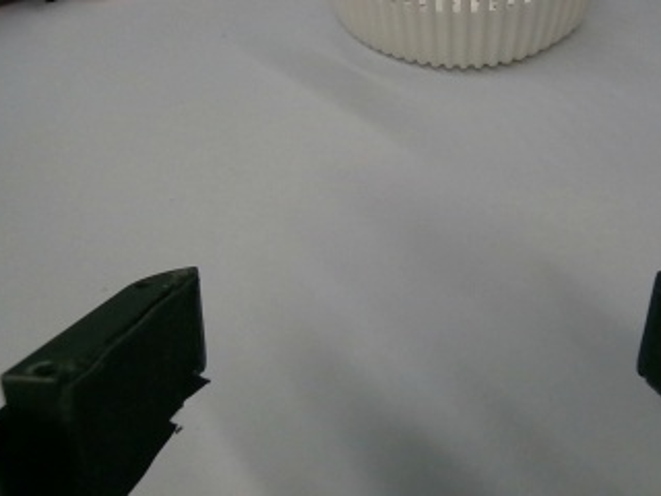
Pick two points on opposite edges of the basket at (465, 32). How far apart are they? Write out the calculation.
Real span ≈ 11.4 cm
Edge pixels: (350, 34), (569, 34)
Apparent span = 569 − 350 = 219 px
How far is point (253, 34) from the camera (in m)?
0.273
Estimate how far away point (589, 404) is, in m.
0.128
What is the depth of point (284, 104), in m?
0.229
